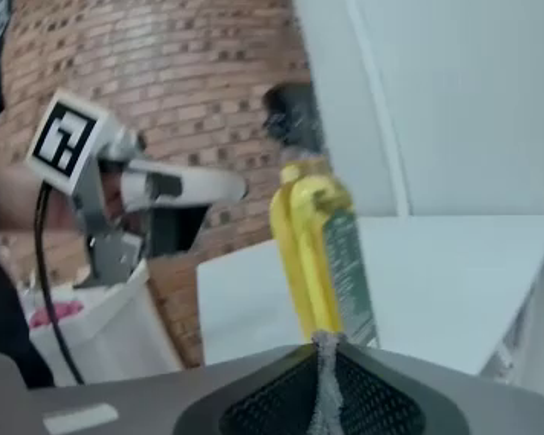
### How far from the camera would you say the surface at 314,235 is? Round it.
13 centimeters

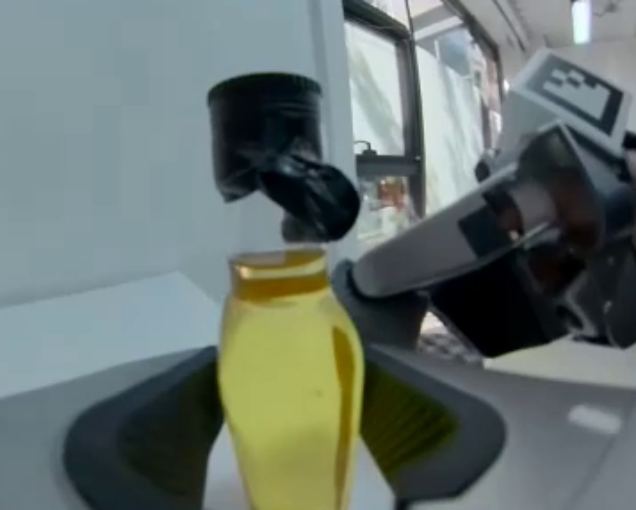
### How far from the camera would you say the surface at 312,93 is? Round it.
8 centimeters

